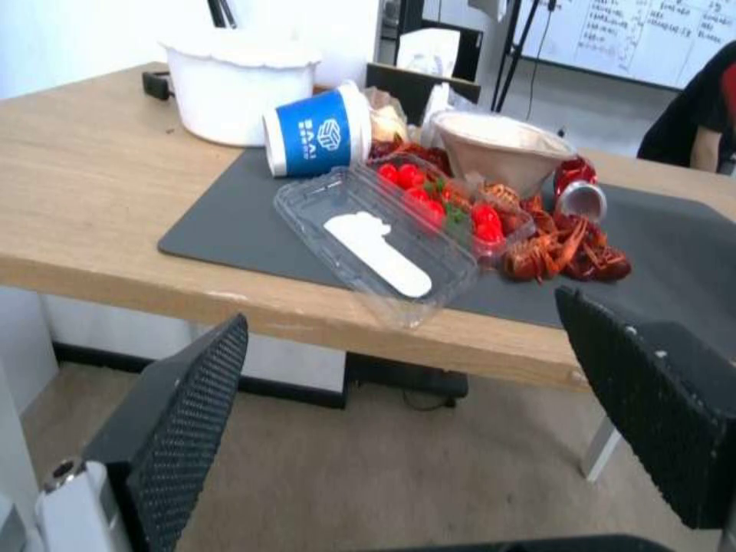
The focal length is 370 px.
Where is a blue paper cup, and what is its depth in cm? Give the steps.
Pixel: (315, 131)
Edges: (267, 151), (369, 117)
Size in the image = √((369 − 267)² + (151 − 117)²) = 108 px
Actual size ≈ 12.3 cm
Depth = focal length × actual size / size in the image = 370 × 12.3 / 108 = 42.1 cm
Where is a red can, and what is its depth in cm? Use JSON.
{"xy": [579, 191], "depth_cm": 42.4}
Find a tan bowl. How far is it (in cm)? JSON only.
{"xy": [501, 149], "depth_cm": 43.3}
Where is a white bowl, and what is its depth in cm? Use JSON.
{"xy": [237, 84], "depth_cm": 45.0}
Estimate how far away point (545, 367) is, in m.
0.274
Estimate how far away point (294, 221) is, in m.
0.348
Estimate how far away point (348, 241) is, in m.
0.346
